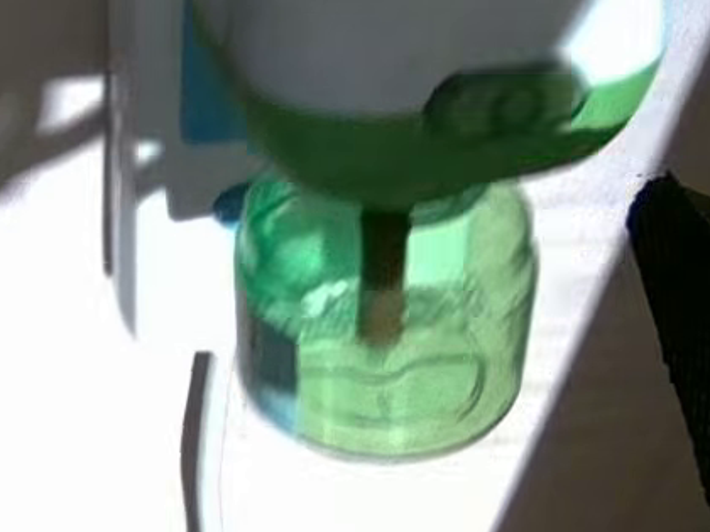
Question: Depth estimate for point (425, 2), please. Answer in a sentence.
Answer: In this image, the depth of point (425, 2) is roughly 117 millimeters.

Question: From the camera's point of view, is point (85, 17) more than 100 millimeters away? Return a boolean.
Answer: True

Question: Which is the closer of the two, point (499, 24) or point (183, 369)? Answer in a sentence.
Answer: Between point (499, 24) and point (183, 369), the one closer to the camera is point (499, 24).

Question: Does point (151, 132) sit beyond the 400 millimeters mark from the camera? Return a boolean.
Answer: False

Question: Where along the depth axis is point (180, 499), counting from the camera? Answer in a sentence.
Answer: The z-distance from the camera to point (180, 499) is 304 millimeters.

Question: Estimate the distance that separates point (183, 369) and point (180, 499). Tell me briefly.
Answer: Straight-line distance, point (183, 369) to point (180, 499): 48 millimeters.

